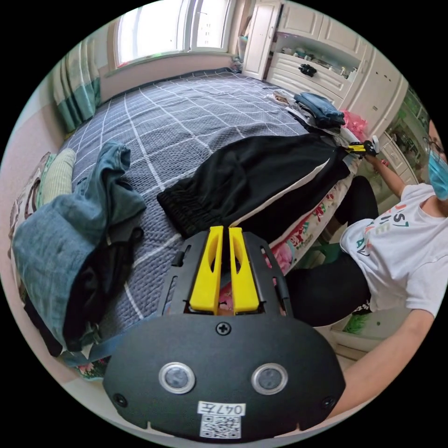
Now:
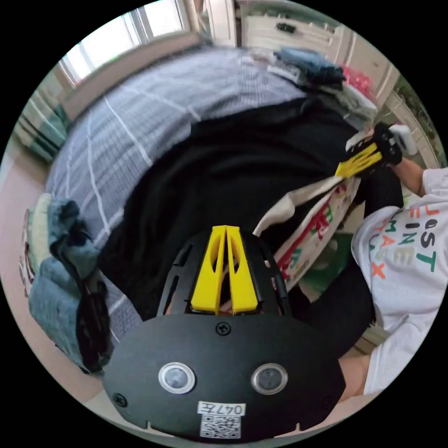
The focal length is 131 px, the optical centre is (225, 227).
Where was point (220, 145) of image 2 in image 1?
[260, 155]
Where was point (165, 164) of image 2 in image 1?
[226, 154]
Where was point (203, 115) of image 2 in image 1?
[244, 133]
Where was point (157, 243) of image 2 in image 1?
[224, 195]
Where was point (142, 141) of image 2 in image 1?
[198, 136]
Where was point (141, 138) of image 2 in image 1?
[197, 134]
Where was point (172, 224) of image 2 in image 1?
[235, 187]
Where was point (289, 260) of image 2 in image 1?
[302, 227]
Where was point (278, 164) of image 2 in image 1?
[293, 174]
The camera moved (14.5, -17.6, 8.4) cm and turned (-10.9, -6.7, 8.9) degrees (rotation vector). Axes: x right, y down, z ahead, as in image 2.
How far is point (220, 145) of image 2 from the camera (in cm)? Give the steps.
Same point in image 1: (260, 155)
Lens distortion: too large to triangulate
Depth ~ 28.7 cm
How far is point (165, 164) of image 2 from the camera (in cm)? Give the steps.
Same point in image 1: (226, 154)
Lens distortion: too large to triangulate
Depth ~ 27.0 cm
